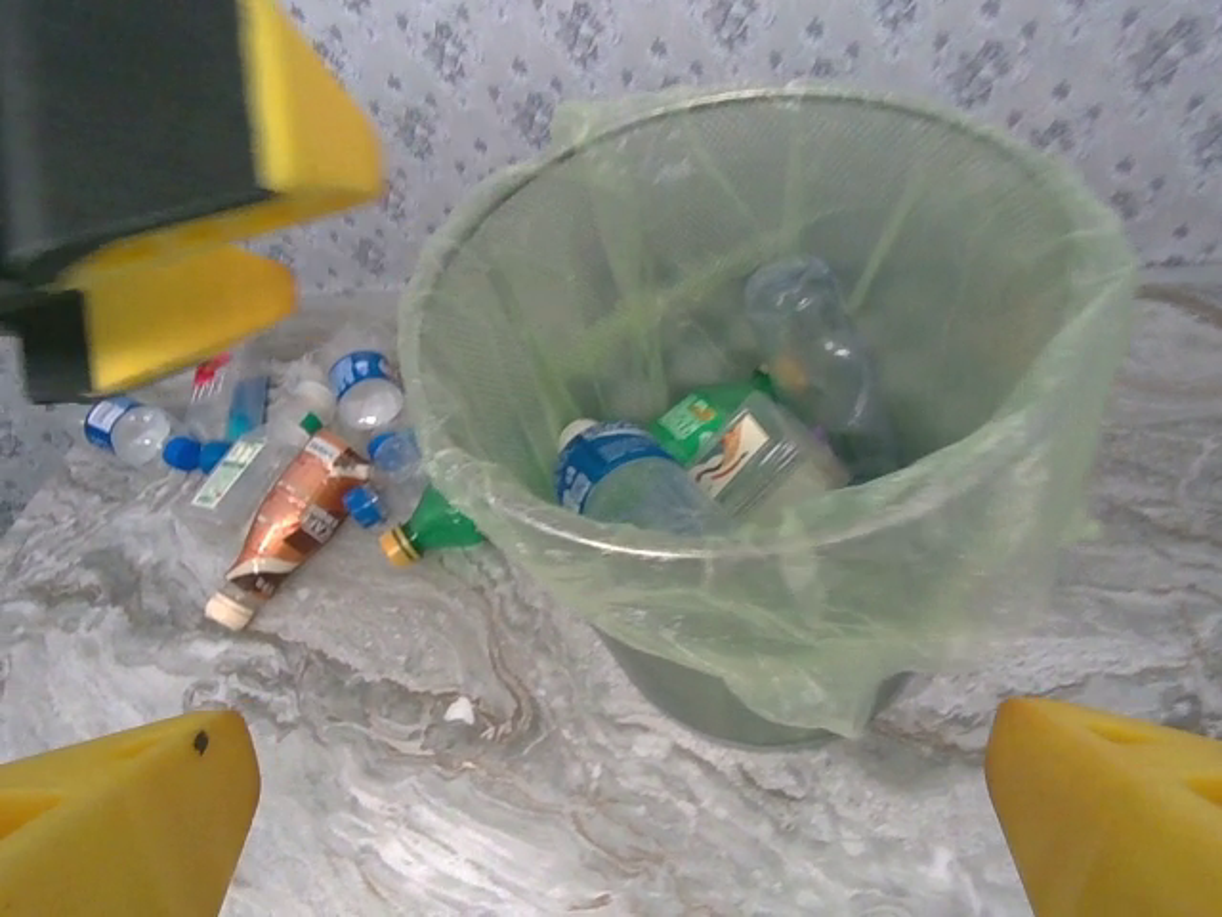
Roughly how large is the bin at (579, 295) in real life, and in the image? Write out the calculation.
Real size ~ 25.1 cm
Edges: (560, 600), (1016, 144)
Size in pixels = sqrt((1016 - 560)**2 + (600 - 144)**2) = 645 px
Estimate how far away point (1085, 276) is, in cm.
23.8
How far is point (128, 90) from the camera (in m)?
0.110
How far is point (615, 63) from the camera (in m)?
0.586
